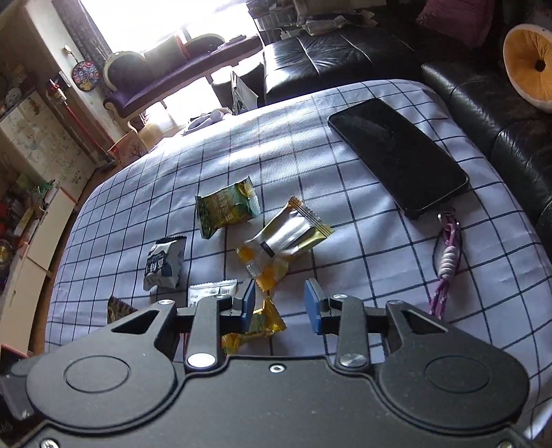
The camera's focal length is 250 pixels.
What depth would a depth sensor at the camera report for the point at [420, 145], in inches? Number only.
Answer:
8.7
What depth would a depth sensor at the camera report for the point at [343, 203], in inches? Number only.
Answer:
9.0
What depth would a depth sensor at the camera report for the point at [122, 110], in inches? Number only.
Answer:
79.7
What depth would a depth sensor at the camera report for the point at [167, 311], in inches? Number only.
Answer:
3.1
